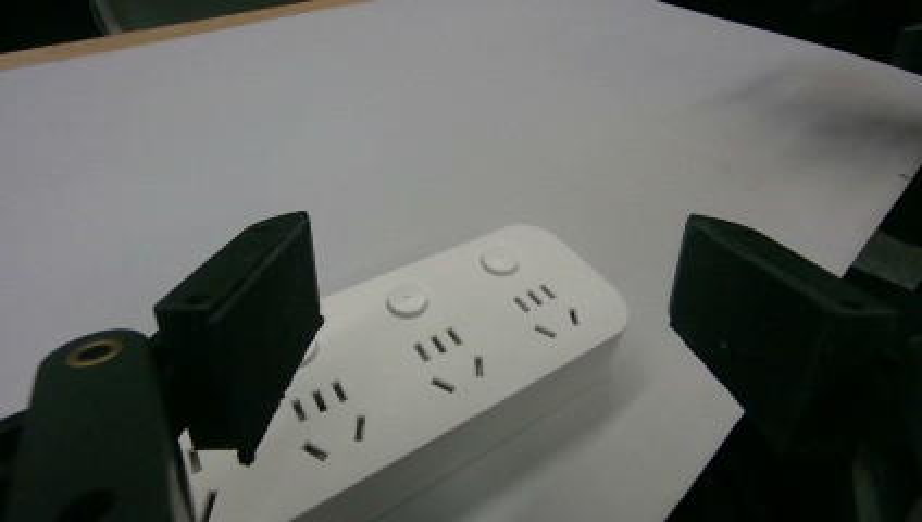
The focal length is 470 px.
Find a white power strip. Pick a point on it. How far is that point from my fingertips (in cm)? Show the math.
Where the fingertips would meet: pixel (503, 269), depth ≈ 11.2 cm
White power strip: pixel (468, 340), depth ≈ 16.3 cm
Forward = object depth - fingertip depth = 16.3 - 11.2 = 5.1 cm
Right of the fingertips ≈ -0.7 cm
Down from the fingertips ≈ 2.5 cm
Straight-line distance = √(forward² + right² + down²) = √(5.1² + (-0.7)² + 2.5²) = 5.7 cm
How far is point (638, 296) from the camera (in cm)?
22.3
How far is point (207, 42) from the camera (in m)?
0.431
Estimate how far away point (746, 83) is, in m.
0.418
